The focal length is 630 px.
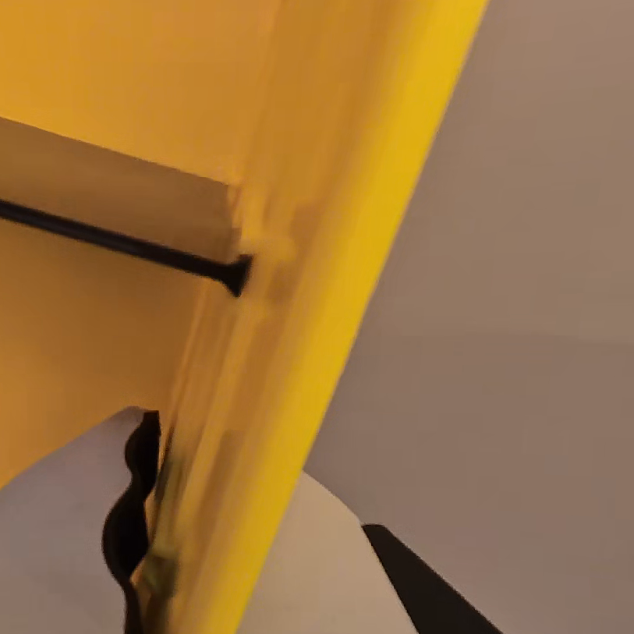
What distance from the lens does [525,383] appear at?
0.548 ft

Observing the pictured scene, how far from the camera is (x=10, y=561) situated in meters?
0.076

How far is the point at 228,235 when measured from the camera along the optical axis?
0.362 ft

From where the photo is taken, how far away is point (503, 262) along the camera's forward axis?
15.9cm

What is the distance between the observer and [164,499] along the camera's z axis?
0.104 meters

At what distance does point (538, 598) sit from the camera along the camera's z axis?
18.5 centimetres
